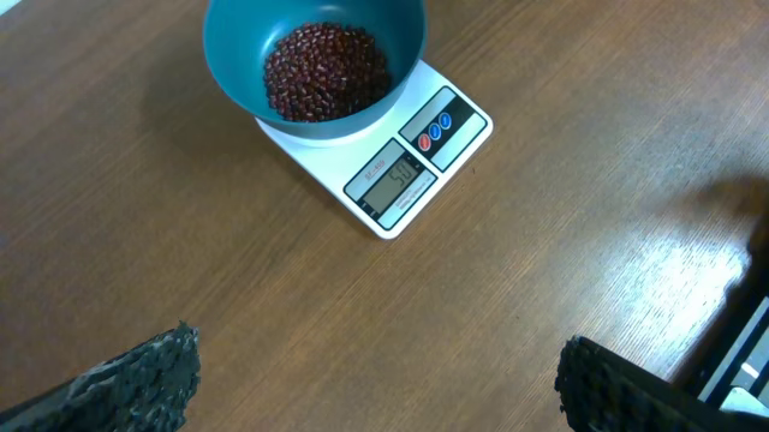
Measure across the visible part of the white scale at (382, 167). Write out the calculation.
Real size ≈ 15.2 cm
Opposite edges: (322, 183), (429, 67)
Size in the image = √((429 - 322)² + (183 - 67)²) = 158 px
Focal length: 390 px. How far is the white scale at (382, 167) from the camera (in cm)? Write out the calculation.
Distance = focal length · real size / size in the image = 390 · 15.2 / 158 = 37.5 cm
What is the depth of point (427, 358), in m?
0.328
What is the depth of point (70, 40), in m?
0.415
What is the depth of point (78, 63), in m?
0.407
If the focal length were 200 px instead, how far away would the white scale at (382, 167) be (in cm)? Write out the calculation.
Distance = focal length · real size / size in the image = 200 · 15.2 / 158 = 19.2 cm
